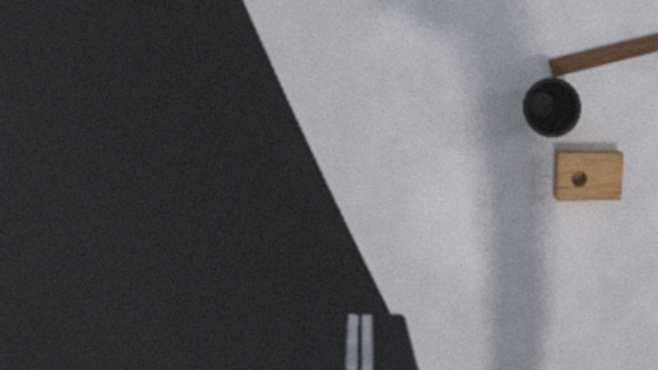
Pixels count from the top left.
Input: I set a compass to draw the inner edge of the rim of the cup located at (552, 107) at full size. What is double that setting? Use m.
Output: 0.05 metres
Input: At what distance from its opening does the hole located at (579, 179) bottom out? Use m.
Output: 0.02 metres
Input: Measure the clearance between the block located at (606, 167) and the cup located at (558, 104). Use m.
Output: 0.03 metres
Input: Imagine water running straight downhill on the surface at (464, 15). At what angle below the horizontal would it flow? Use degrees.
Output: 0°
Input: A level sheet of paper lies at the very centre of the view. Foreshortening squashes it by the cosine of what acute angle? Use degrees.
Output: 22°
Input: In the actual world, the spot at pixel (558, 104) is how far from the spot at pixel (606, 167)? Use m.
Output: 0.08 metres
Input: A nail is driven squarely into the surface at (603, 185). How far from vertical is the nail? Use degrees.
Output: 0°
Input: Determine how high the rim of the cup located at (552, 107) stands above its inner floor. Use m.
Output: 0.08 metres
